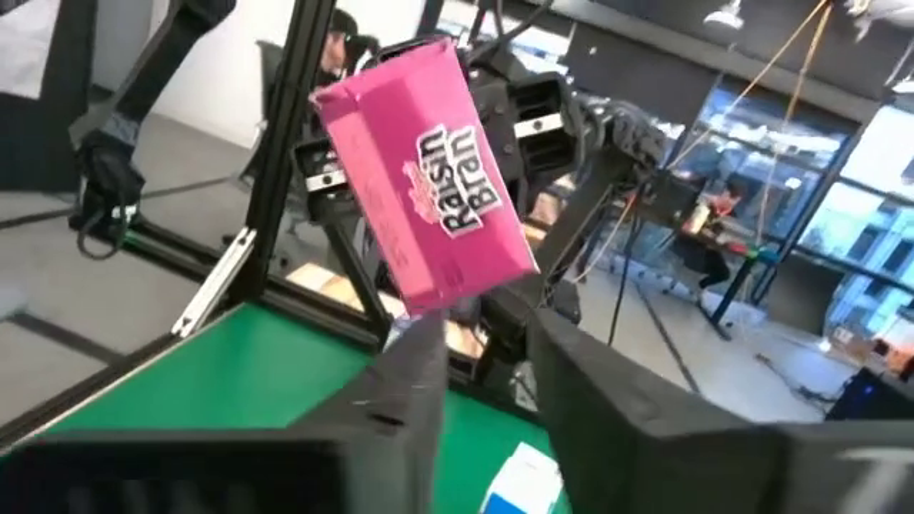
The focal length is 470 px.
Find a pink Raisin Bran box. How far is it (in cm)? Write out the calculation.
Pixel: (397, 112)
Opposite edges: (380, 66), (472, 295)
Apparent size = √((472 − 380)² + (295 − 66)²) = 247 px
Real size ≈ 6.8 cm
Depth = focal length × real size ÷ apparent size = 470 × 6.8 ÷ 247 = 12.9 cm
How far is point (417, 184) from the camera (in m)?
0.128
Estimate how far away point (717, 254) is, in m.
4.044
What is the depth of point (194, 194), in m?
2.941
